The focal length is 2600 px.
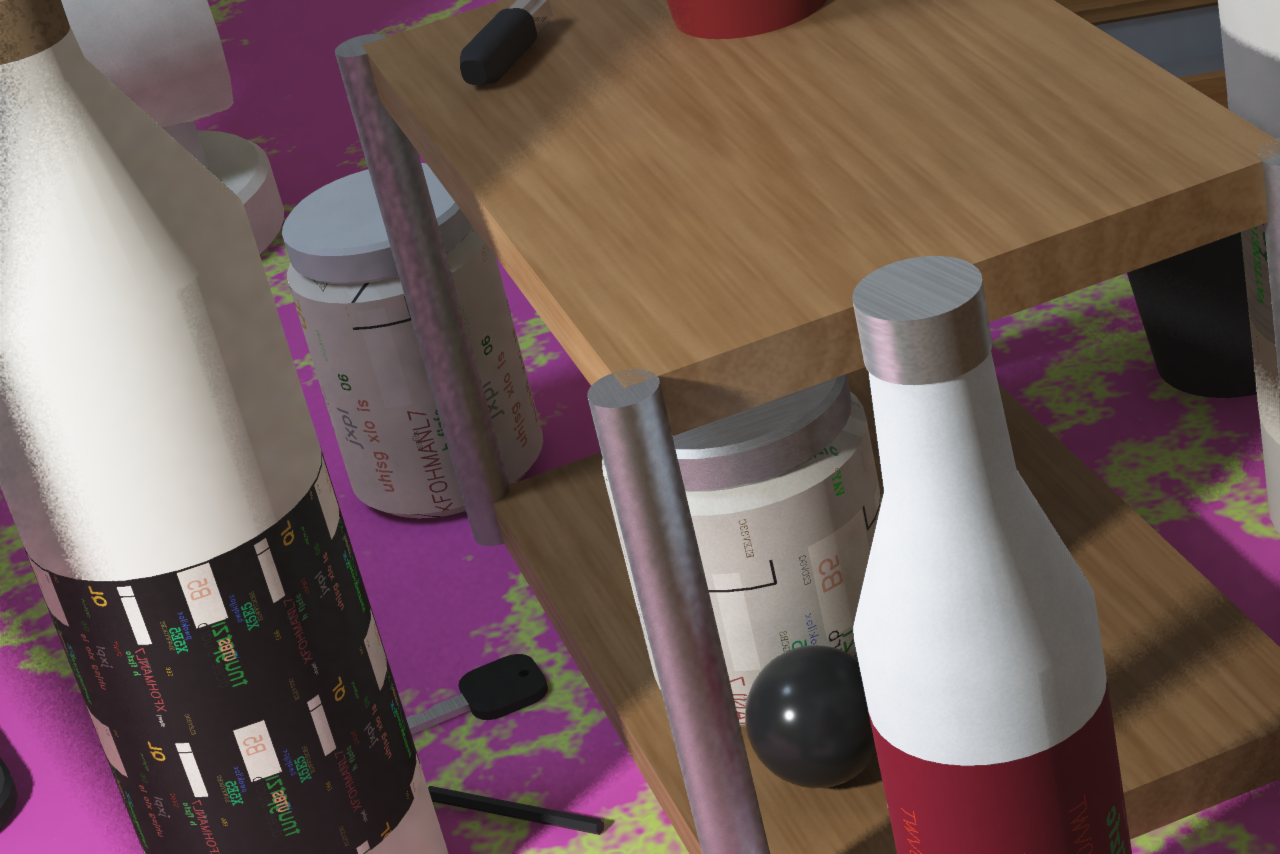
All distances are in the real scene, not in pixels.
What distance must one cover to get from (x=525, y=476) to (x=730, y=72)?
0.262 m

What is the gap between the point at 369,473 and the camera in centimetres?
99.6

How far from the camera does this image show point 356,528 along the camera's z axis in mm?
1009

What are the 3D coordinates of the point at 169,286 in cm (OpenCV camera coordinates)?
(-12.2, -3.6, 67.3)

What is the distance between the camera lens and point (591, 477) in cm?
97.0

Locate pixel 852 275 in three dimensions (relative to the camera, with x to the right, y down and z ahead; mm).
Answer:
(55, -39, 670)

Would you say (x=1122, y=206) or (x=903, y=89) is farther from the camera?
(x=903, y=89)

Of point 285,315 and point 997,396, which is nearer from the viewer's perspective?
point 997,396

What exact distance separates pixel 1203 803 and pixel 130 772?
1.034 feet

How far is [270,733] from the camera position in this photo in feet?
2.417

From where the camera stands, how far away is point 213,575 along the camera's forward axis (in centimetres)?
70.9

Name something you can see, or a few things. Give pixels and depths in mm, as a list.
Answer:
- plug [503, 41]: 830 mm
- jar [386, 349]: 959 mm

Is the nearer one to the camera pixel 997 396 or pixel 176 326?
pixel 997 396

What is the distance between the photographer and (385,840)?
0.775 meters

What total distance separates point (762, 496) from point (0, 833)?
303mm

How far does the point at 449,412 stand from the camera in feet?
3.113

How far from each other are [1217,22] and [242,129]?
1324 mm

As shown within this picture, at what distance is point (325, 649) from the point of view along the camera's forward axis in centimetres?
74.0
